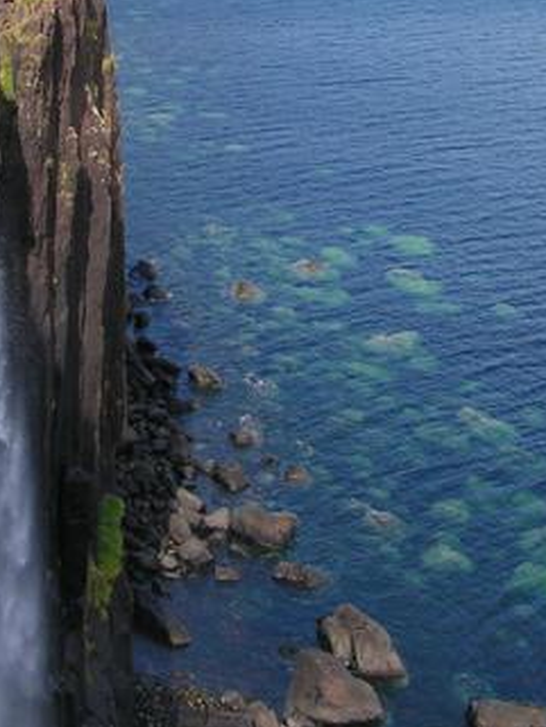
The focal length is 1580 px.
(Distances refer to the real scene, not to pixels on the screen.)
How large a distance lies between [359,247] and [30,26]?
3642 centimetres

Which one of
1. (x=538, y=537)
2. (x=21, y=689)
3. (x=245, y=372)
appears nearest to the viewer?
(x=21, y=689)

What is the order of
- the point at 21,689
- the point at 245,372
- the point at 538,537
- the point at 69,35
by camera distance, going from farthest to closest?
the point at 245,372
the point at 538,537
the point at 69,35
the point at 21,689

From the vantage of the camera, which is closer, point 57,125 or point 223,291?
point 57,125

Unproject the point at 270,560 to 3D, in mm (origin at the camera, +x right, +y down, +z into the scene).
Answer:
(-80, 6900, 56597)

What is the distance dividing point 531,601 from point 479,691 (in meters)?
4.91

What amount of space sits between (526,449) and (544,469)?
151 cm

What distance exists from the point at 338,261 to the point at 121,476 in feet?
76.2

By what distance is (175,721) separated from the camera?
47607mm

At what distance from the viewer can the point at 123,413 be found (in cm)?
5974

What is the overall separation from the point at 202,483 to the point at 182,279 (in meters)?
17.4

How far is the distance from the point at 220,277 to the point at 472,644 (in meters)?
28.6

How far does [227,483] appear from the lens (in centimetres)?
6001

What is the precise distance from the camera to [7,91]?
144 feet

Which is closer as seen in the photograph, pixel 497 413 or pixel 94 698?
pixel 94 698

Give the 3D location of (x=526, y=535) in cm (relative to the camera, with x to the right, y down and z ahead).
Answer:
(905, 610, 5721)

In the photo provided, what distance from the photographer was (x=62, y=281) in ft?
156

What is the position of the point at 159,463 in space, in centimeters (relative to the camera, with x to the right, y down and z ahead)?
(-427, 373, 6029)

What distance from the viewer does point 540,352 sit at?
68.1 meters

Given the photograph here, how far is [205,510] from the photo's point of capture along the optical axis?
5859 centimetres

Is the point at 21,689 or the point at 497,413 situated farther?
the point at 497,413

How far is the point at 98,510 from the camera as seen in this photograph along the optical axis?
49127 millimetres

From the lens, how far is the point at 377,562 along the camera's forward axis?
56.2 metres
